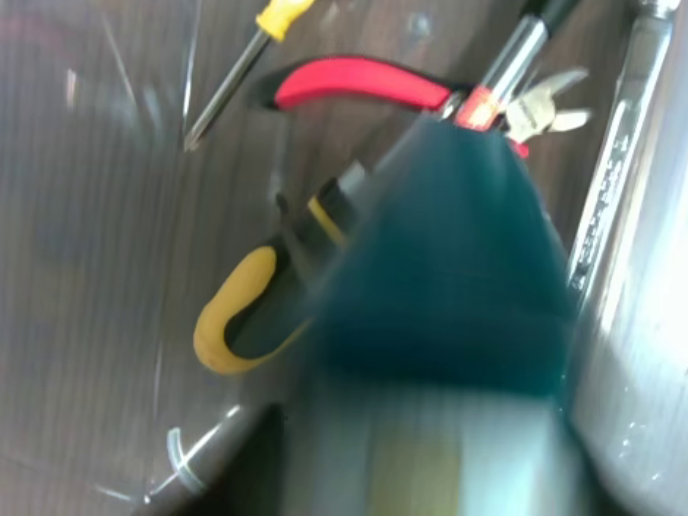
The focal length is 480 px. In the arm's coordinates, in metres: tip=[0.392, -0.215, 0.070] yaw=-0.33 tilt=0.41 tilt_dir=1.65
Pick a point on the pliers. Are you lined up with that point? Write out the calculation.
Pliers: pixel (331, 76)
Spot straight below the gripper: (449, 328)
Offset right in the picture ≈ -0.036 m
Offset up in the picture ≈ 0.085 m
Picture right, in the arm's axes = (cos(yaw), sin(yaw)) = (cos(-0.33), sin(-0.33)) = (0.946, -0.324)
Picture up, in the arm's axes = (-sin(yaw), cos(yaw)) = (0.324, 0.946)
Move = offset right · picture right + offset up · picture up = -0.036 · (0.946, -0.324) + 0.085 · (0.324, 0.946) = (-0.007, 0.092) m
Target = tip + move = (0.392, -0.215) + (-0.007, 0.092) = (0.385, -0.123) m
Length of the move = √((-0.007)² + 0.092²) = 0.092 m
Lined up (within 0.02 m)? 0.092 ≥ 0.02, so no
